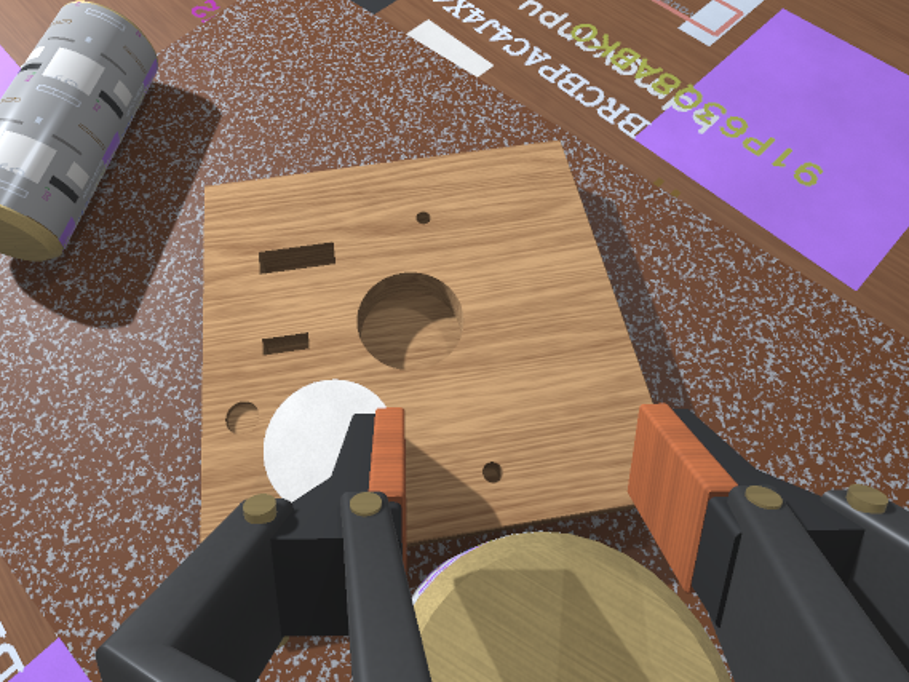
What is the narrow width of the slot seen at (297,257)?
12 mm.
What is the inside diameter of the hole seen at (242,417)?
13 mm.
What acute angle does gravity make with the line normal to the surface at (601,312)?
0°.
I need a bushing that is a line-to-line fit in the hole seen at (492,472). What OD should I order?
8 mm.
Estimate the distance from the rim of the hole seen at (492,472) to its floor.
13 mm.
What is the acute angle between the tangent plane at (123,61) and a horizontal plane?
65°.
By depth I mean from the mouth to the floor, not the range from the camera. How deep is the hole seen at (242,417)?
3 mm.
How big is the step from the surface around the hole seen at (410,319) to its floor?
19 mm.
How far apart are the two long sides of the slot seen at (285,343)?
7 mm.
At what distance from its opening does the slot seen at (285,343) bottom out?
11 mm.
